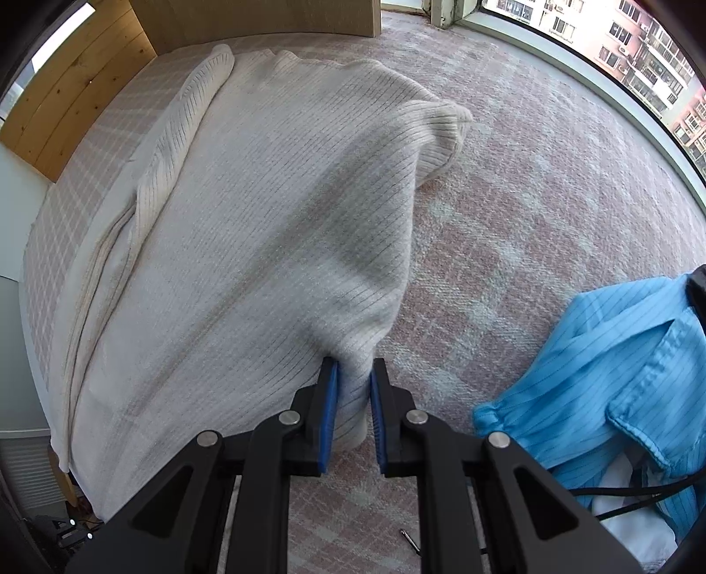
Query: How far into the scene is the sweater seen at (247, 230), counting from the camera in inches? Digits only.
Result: 5.1
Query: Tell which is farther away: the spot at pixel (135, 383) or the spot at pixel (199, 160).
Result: spot at pixel (199, 160)
